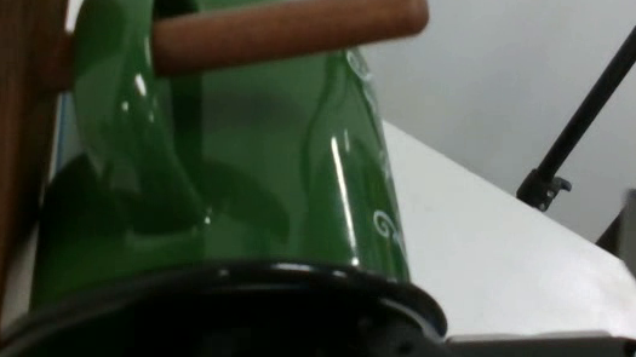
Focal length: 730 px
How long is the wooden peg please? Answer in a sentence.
Based on the photo, the length of the wooden peg is estimated at 0.045 m.
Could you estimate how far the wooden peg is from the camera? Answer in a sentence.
In this image, the depth of the wooden peg is roughly 0.119 m.
